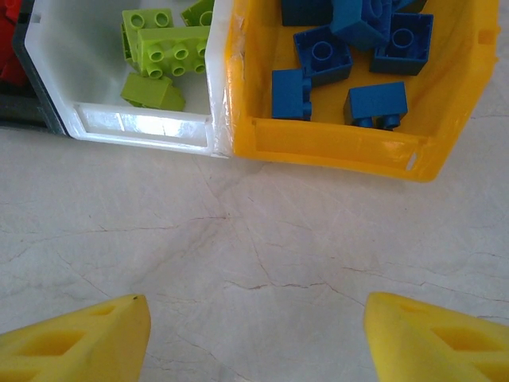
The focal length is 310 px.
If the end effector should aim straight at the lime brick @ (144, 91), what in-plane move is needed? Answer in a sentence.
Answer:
Go 0.075 m to the left and 0.040 m up.
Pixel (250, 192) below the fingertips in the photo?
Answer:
No.
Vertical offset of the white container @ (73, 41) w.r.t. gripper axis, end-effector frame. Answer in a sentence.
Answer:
You need 0.071 m up.
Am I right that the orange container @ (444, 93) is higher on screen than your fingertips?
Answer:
Yes.
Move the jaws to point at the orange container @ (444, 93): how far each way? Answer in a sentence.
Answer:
That's 0.096 m to the right and 0.048 m up.
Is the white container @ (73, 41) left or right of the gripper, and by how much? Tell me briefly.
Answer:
Probably 0.117 m to the left.
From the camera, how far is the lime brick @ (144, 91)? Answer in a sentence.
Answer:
I'd say 0.212 m.
